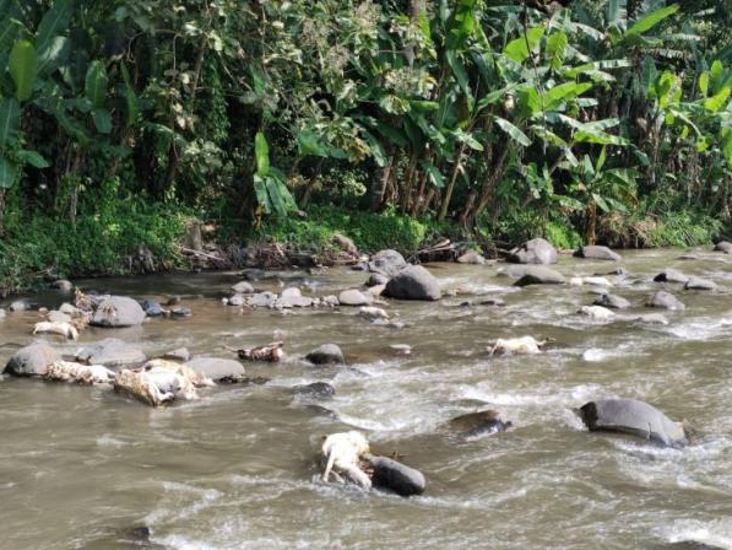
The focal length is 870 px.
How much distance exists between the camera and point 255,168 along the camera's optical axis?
13827 millimetres

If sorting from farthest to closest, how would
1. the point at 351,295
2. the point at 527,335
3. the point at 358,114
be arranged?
1. the point at 358,114
2. the point at 351,295
3. the point at 527,335

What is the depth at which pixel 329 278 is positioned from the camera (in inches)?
517

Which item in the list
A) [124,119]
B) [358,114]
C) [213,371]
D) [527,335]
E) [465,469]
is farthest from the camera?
[358,114]

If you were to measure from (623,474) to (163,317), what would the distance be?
19.8ft

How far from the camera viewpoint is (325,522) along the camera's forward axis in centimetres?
413

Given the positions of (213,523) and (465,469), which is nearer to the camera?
(213,523)

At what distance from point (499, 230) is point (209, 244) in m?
6.54

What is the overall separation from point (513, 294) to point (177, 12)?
19.0ft

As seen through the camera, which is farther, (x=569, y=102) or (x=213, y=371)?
(x=569, y=102)

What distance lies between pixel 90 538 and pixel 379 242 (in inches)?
467

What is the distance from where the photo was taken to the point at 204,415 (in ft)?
19.0

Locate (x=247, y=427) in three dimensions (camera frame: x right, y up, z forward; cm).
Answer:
(-76, -98, 557)

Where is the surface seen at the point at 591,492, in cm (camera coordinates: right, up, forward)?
(119, -115, 459)

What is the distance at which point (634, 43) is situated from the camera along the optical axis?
18.7 meters

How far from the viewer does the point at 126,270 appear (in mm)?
12388

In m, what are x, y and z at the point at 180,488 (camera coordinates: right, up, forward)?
(-0.96, -1.10, 4.49)

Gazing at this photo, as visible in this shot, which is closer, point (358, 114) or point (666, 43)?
point (358, 114)

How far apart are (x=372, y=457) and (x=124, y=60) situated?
31.2 ft

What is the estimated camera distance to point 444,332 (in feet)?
29.8

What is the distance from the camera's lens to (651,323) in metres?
9.55

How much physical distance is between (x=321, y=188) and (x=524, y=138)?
4.03m

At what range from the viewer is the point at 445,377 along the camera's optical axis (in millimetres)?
7024
